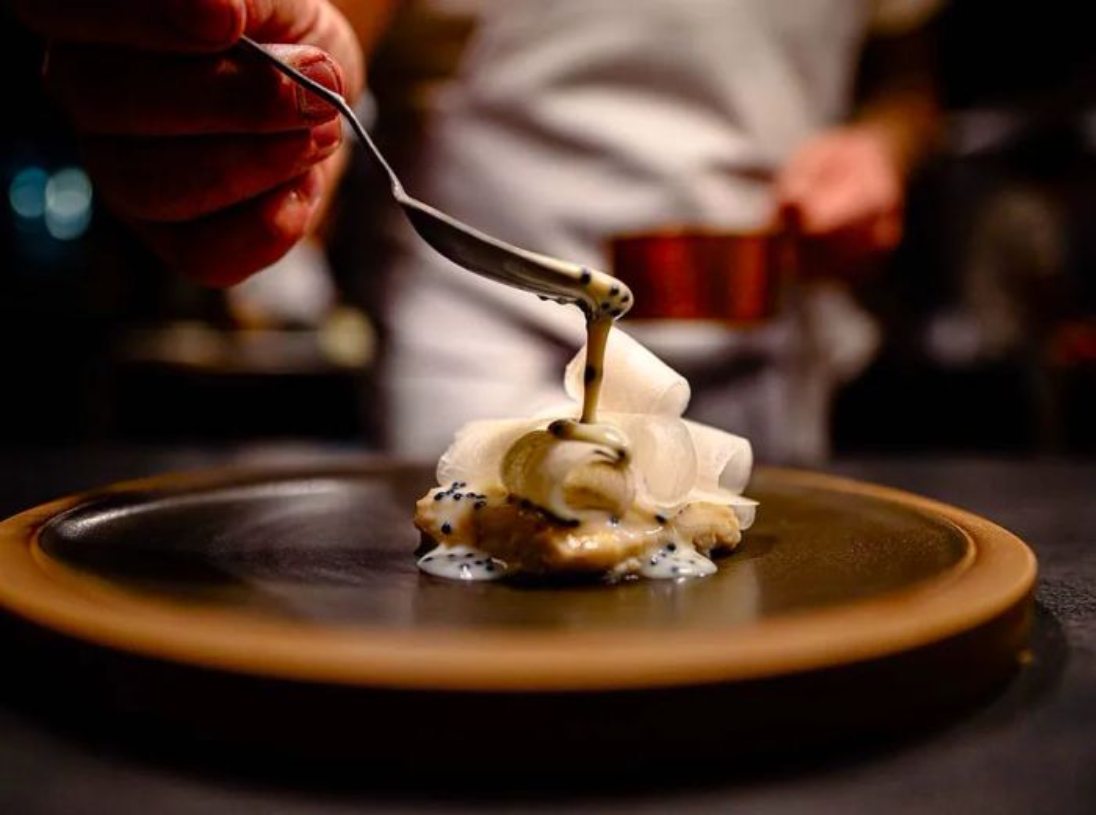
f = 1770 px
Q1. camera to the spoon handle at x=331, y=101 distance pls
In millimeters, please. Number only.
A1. 425

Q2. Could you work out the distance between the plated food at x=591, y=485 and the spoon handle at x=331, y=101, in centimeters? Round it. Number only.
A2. 11

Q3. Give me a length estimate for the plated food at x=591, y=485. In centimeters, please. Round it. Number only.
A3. 8

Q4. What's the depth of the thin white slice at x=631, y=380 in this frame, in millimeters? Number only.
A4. 437

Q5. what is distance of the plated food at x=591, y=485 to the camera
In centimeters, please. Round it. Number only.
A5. 40

